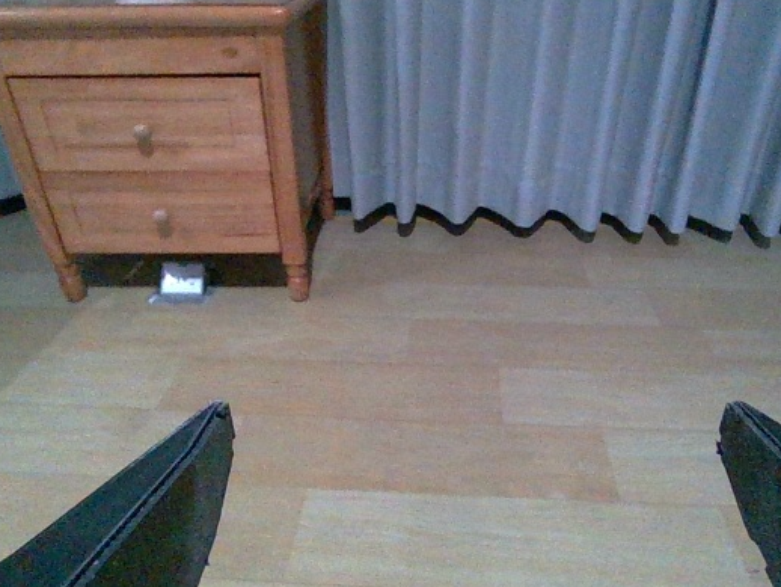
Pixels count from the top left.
Would you mind estimating how wide the drawer at pixel (86, 124) is in inches? Roughly is fine. -> 5
What is the true 3D distance from the drawer at pixel (86, 124) to the wooden leg at pixel (70, 278) in inches? Roughly is fine. -> 11
Estimate the actual length of the drawer at pixel (86, 124). Measure in inches. Roughly is fine. -> 14
Depth to the drawer at pixel (86, 124), please. Measure in inches. Roughly is fine. -> 35
